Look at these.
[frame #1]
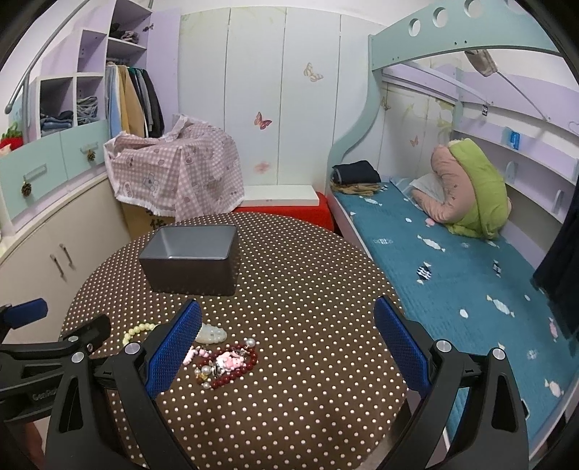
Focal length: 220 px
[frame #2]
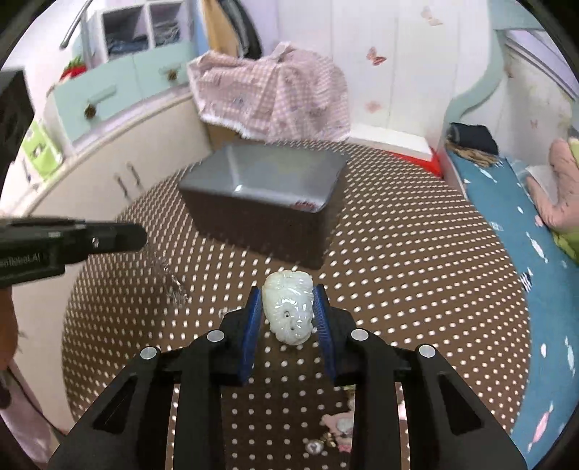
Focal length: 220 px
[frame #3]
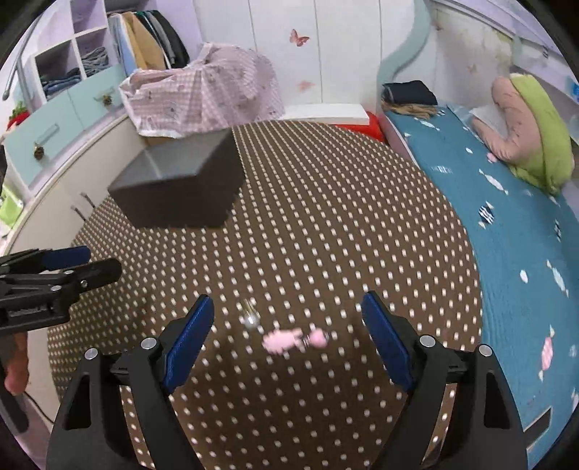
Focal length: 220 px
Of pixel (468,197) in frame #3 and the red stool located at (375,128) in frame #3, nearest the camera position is pixel (468,197) in frame #3.
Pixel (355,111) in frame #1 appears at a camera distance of 143.3 cm.
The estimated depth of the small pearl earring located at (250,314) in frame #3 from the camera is 16.4 cm.
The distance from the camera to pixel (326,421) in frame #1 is 17.1 cm.
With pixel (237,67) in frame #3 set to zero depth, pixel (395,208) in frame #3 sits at -63.1 cm.
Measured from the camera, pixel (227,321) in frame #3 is 16.3 cm away.
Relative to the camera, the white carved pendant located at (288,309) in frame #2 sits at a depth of 12.2 cm.
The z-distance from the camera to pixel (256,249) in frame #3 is 20.6 cm.
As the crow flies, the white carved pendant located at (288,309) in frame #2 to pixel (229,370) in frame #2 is 6.0 cm.
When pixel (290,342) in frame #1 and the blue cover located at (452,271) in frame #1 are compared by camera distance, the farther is the blue cover located at (452,271) in frame #1.
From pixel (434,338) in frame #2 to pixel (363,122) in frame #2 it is 155.5 cm.
